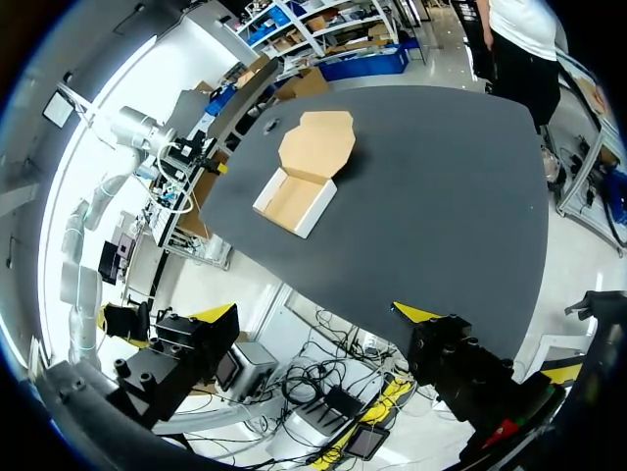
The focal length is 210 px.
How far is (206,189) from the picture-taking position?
1.626 meters

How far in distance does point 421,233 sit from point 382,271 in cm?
10.1

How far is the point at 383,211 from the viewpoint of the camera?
1.307 feet

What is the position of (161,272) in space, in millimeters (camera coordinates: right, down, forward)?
(-2753, 648, 2890)

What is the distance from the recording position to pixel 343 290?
381 mm

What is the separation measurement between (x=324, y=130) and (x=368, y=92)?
294 mm

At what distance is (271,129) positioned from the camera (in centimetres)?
80.6

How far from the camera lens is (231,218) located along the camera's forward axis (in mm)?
685

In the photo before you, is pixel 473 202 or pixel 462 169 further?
pixel 462 169

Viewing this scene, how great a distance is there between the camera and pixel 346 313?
0.360 metres

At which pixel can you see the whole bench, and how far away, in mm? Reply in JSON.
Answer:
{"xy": [422, 196], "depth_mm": 362}

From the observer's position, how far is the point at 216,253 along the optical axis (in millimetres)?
1738

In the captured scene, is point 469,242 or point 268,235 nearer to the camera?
point 469,242

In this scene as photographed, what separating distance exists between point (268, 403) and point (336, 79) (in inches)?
133.06

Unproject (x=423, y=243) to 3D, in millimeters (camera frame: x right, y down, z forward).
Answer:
(193, 14, 332)

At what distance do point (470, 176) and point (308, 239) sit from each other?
0.386m

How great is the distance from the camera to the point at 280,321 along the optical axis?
1217 millimetres

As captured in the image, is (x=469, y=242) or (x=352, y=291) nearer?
(x=469, y=242)
